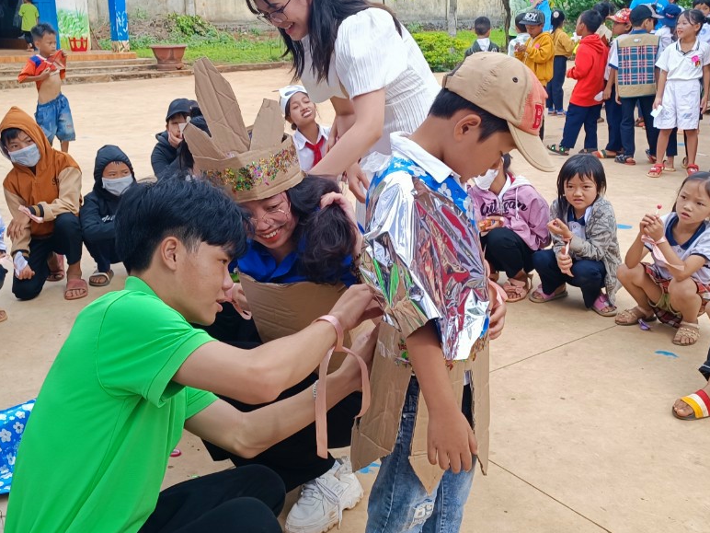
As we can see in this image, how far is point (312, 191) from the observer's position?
2.76 meters

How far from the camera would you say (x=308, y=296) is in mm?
2700

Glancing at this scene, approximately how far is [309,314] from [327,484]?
56 cm

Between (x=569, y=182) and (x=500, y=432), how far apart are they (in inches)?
62.7

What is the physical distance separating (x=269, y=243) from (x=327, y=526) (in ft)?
3.05

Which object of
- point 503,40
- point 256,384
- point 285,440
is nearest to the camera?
point 256,384

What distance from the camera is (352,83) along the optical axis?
291cm

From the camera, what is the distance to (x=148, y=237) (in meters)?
1.79

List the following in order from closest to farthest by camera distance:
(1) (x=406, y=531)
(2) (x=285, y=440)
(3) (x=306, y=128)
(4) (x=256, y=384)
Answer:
(4) (x=256, y=384)
(1) (x=406, y=531)
(2) (x=285, y=440)
(3) (x=306, y=128)

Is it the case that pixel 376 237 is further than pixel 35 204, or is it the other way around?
pixel 35 204

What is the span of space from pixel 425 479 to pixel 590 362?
2155 millimetres

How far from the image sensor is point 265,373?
1692mm

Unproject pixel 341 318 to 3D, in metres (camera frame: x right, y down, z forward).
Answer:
(-0.03, 0.11, 1.83)

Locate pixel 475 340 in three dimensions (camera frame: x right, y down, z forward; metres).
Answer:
(0.27, 0.16, 1.85)

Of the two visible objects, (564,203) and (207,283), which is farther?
(564,203)

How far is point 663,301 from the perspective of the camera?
418cm

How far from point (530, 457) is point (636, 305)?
1813 mm

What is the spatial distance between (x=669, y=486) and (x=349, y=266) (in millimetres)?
1355

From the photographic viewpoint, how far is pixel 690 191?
383cm

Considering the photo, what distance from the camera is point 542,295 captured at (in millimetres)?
4760

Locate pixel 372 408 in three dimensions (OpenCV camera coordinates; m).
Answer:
(0.04, 0.33, 1.95)

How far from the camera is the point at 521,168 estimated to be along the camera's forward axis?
8568 mm
